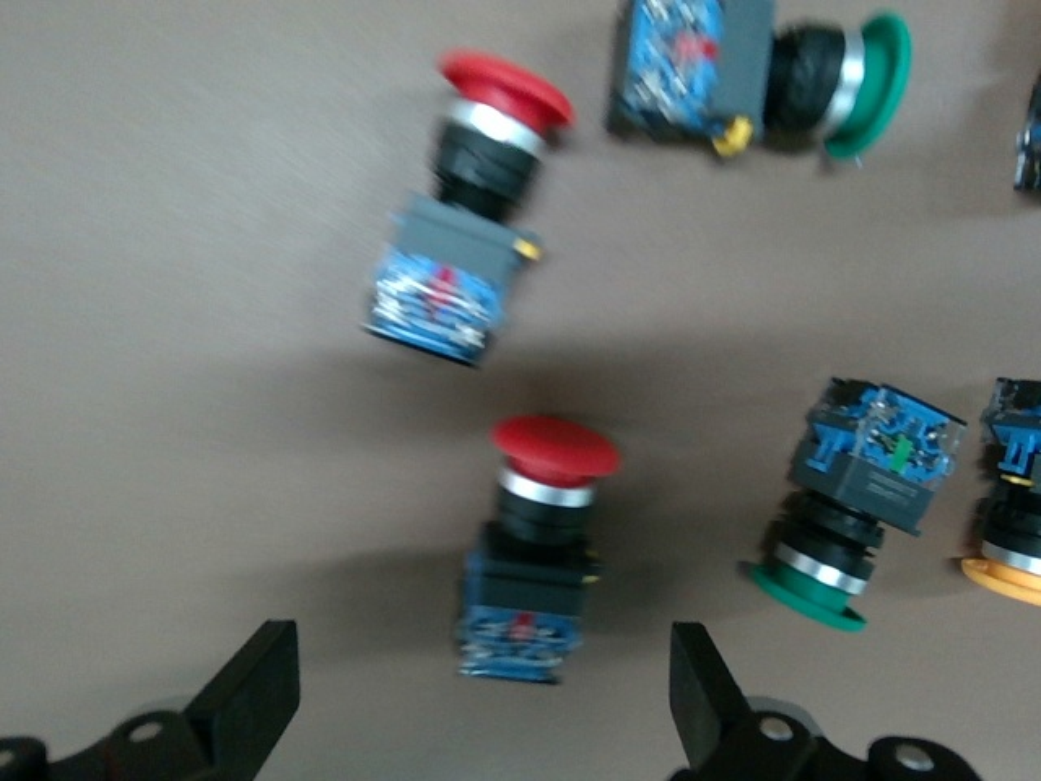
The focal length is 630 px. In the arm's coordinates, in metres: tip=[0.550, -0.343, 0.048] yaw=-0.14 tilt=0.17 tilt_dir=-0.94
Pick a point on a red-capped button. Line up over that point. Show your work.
Red-capped button: pixel (485, 80)
Going straight down, the gripper lands at: (480, 581)
Error right in the picture ≈ 0.006 m
Error up in the picture ≈ 0.141 m
Picture right, in the arm's axes = (cos(yaw), sin(yaw)) = (cos(-0.14), sin(-0.14)) = (0.990, -0.140)
Picture up, in the arm's axes = (-sin(yaw), cos(yaw)) = (0.140, 0.990)
Move = error right * picture right + error up * picture up = 0.006 * (0.990, -0.140) + 0.141 * (0.140, 0.990) = (0.026, 0.139) m
New position = tip + move = (0.550, -0.343) + (0.026, 0.139) = (0.576, -0.204) m
Distance to move = sqrt(0.026^2 + 0.139^2) = 0.141 m
Lined up before the move (within 0.02 m)? 0.141 >= 0.02, so no
